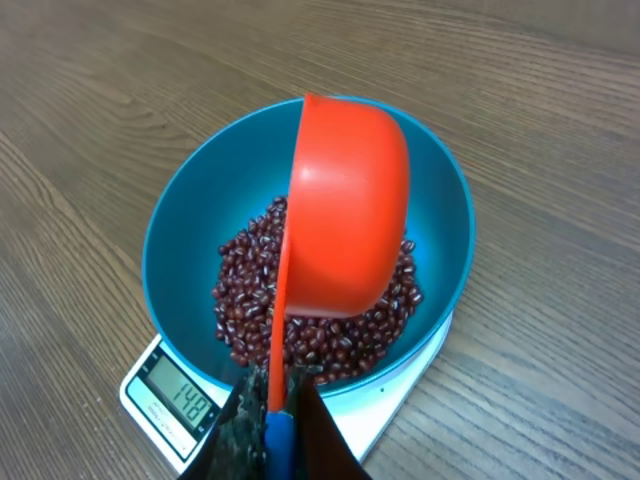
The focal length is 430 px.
Let me know how far beyond point (363, 211) point (136, 215) sits along the viewing direction.
A: 59 centimeters
B: 13 centimeters
C: 28 centimeters
D: 6 centimeters
C
Between point (67, 294) and point (523, 446), what's closest to the camera?
A: point (67, 294)
B: point (523, 446)
B
From where the camera sits, does point (250, 236) lie nearer than point (188, 322)?
A: No
B: Yes
A
What's the straight distance from point (250, 236) over to point (67, 294)?
A: 19 centimeters
B: 9 centimeters
C: 37 centimeters
D: 5 centimeters
A
Give an estimate of the distance between point (523, 446) and point (136, 215).
A: 148 centimeters
B: 33 centimeters
C: 70 centimeters
B
Point (279, 207) — depth?
A: 10 centimeters
B: 17 centimeters
C: 29 centimeters
D: 6 centimeters
C
